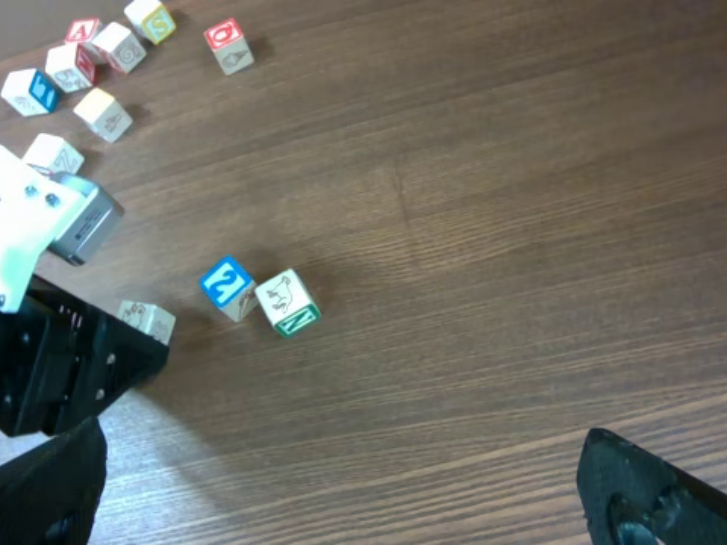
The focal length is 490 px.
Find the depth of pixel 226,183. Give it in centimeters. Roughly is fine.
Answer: Pixel 226,183 sits about 40 cm away.
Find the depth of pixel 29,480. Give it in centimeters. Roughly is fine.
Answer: Pixel 29,480 sits about 7 cm away.
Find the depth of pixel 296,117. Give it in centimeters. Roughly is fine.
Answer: Pixel 296,117 sits about 42 cm away.
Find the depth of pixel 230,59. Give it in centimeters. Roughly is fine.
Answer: Pixel 230,59 sits about 44 cm away.
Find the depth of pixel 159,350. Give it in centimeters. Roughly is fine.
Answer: Pixel 159,350 sits about 31 cm away.
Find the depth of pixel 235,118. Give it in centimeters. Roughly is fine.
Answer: Pixel 235,118 sits about 43 cm away.
